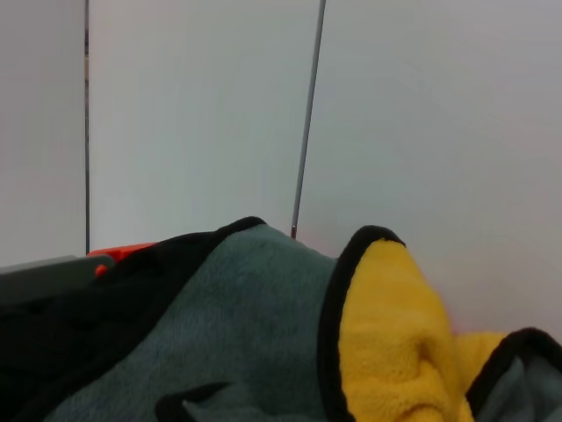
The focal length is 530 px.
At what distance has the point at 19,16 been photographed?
58.9cm

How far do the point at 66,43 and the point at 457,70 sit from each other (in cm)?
49.2

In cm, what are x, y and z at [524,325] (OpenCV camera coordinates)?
(13.4, 6.4, 30.2)

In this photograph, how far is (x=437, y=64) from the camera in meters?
0.318

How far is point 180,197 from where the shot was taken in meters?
0.548

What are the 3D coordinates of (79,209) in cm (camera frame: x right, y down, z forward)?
(-27.6, -0.4, 71.2)

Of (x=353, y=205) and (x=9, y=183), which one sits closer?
(x=353, y=205)

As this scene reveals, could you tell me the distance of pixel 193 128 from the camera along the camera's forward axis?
0.510 metres

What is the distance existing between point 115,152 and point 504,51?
1.559 ft

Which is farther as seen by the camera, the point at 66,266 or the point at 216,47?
the point at 216,47

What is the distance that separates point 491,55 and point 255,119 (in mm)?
203

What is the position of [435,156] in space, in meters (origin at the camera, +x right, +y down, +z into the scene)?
(0.092, -0.034, 0.328)

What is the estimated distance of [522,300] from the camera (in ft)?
0.990

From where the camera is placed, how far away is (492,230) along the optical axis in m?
0.310

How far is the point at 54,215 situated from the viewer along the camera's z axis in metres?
0.694

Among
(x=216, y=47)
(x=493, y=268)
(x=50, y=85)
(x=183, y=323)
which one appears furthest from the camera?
(x=50, y=85)

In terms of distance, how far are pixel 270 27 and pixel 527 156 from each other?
21.9cm

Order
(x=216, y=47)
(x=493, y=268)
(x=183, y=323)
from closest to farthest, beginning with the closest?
1. (x=183, y=323)
2. (x=493, y=268)
3. (x=216, y=47)

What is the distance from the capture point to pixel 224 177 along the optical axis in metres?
0.487

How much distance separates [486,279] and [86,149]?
0.542 meters

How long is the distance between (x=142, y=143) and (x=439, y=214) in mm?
367

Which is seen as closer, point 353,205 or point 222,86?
point 353,205

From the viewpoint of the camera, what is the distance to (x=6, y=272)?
0.312m
